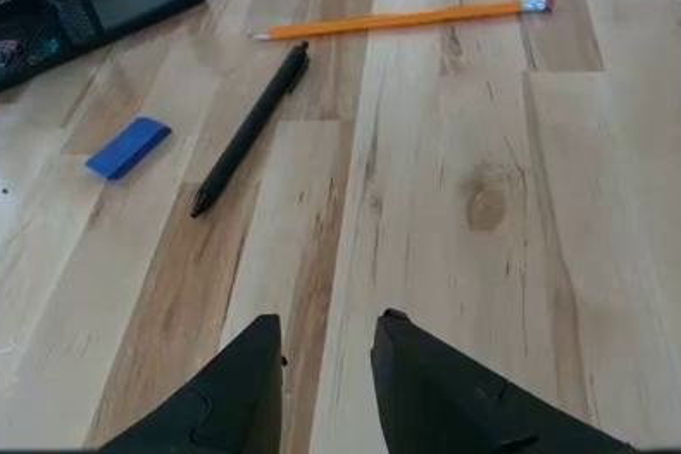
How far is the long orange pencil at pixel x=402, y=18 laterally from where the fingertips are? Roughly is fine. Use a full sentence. The left-right offset of the long orange pencil at pixel x=402, y=18 with respect to the end effector is 62 mm to the right.
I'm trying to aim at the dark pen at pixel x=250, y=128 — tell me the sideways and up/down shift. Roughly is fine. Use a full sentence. To center the dark pen at pixel x=250, y=128 on the tool axis, the gripper moves 30 mm to the left and 11 mm up.
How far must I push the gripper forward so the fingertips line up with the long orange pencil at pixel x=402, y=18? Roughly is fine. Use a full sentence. The along-axis distance from the fingertips to the long orange pencil at pixel x=402, y=18 works out to 278 mm.
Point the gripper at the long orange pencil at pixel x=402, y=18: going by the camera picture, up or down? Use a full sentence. Going by the hand-eye camera, the hand must shift toward the long orange pencil at pixel x=402, y=18 up.
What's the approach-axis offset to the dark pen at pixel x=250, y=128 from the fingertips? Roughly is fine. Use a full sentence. Along the gripper's pointing direction, the dark pen at pixel x=250, y=128 lies ahead of the fingertips by 210 mm.
